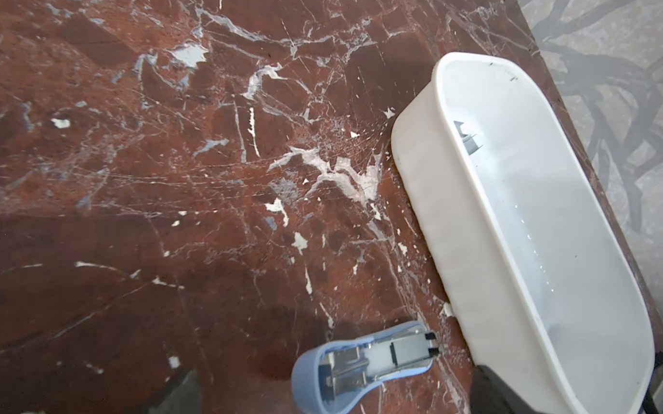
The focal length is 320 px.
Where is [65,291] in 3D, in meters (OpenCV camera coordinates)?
(-0.108, 0.032, 0.133)

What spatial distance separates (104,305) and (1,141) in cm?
7.7

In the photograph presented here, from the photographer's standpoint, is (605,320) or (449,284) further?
(605,320)

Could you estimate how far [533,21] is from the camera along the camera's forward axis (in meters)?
0.602

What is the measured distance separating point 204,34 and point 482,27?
39.3 cm

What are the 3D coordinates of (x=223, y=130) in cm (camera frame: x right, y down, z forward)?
(-6.3, -4.2, 19.0)

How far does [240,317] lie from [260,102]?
0.124 meters

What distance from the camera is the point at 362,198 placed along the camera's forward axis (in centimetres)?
23.0

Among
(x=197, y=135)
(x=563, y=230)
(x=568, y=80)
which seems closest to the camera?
(x=197, y=135)

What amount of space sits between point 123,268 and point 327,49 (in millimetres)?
205

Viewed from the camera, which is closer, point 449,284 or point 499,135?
point 449,284

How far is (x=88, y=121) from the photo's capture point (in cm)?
15.5

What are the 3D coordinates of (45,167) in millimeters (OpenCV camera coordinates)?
(-124, -16, 142)

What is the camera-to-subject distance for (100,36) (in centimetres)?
17.1

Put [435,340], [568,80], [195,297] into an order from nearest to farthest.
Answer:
[195,297]
[435,340]
[568,80]

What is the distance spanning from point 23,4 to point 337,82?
183mm

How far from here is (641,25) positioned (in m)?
0.484

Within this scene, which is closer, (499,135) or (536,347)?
(536,347)

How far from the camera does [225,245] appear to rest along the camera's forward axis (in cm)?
17.1

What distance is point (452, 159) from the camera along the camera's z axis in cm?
20.0

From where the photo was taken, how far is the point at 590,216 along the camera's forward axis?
276 millimetres

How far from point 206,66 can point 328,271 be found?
139 mm

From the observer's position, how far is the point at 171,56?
0.188 m
